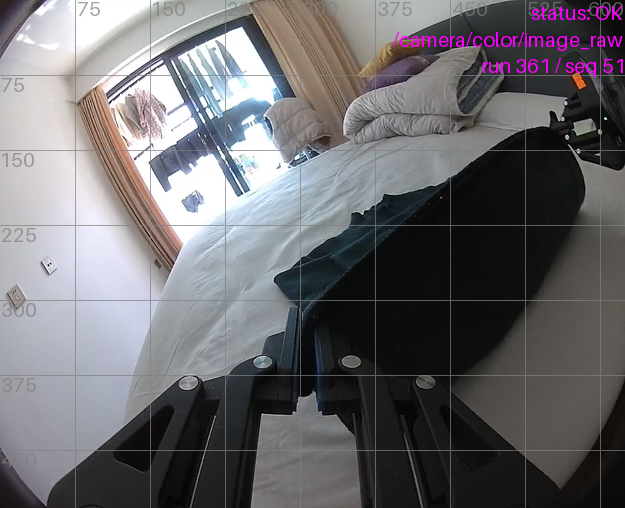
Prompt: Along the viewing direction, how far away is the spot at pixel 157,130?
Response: 220.8 centimeters

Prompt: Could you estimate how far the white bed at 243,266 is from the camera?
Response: 59.4 centimeters

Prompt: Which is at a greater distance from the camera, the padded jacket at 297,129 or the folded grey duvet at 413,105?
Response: the padded jacket

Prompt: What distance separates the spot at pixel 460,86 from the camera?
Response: 76.6 centimeters

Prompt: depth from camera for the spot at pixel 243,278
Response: 53.2 centimeters

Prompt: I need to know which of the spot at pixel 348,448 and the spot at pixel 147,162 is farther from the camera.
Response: the spot at pixel 147,162

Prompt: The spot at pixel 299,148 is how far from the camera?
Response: 206.2 centimeters

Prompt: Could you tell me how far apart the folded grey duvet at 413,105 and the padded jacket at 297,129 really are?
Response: 131.6 centimeters

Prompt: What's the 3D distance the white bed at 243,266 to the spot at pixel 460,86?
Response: 121.2 centimeters

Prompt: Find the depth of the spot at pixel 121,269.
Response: 139.7 centimeters

